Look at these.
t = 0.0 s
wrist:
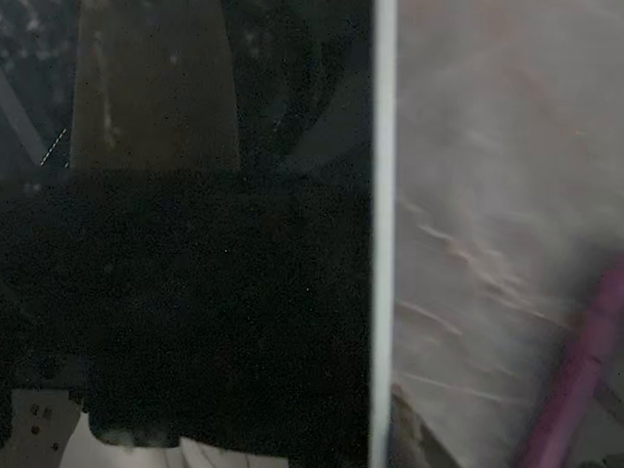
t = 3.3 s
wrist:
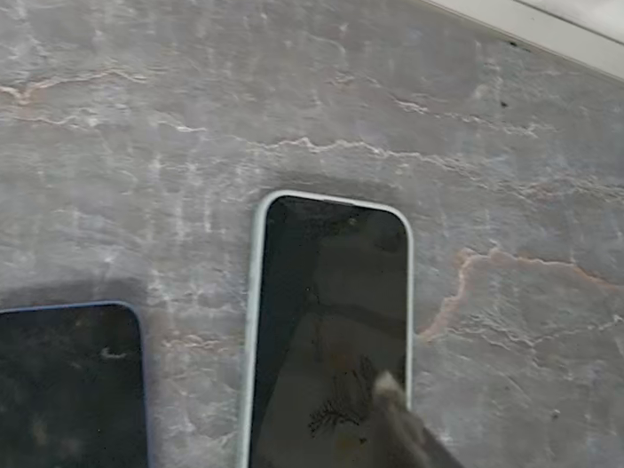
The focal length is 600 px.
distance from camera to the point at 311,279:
12 inches
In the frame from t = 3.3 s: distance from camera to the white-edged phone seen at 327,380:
12 inches
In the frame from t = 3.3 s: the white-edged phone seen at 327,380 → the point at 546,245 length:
5 inches
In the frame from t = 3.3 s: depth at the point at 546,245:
14 inches
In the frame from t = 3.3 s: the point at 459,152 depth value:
14 inches
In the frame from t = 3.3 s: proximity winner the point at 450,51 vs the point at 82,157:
The point at 82,157
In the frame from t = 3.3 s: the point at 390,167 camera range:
13 inches
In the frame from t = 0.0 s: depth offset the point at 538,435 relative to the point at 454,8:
1 inch
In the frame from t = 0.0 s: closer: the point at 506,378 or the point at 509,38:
The point at 509,38
